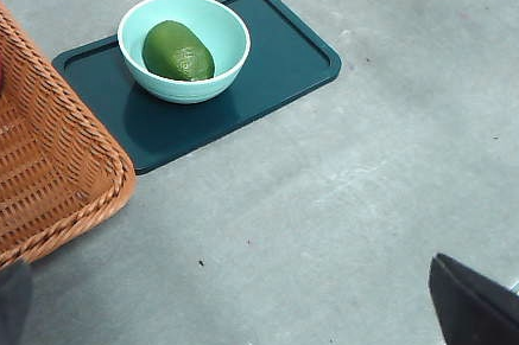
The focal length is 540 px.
Input: Of the gripper's left or right sides in the wrist camera view, which one lacks the avocado?
A) left
B) right
Output: B
Input: If the avocado is the target, is a leftward correction in the camera view the wrong move?
A) yes
B) no
Output: B
